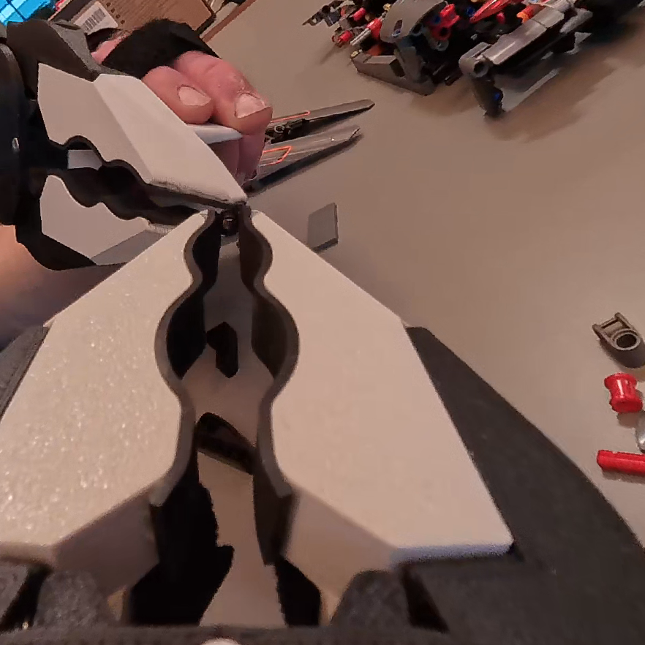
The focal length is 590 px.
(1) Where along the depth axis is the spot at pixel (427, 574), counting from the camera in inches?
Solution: 2.6
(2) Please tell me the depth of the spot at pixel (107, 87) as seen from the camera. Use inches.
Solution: 6.5
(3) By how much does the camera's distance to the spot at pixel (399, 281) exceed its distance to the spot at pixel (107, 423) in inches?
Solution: 6.9
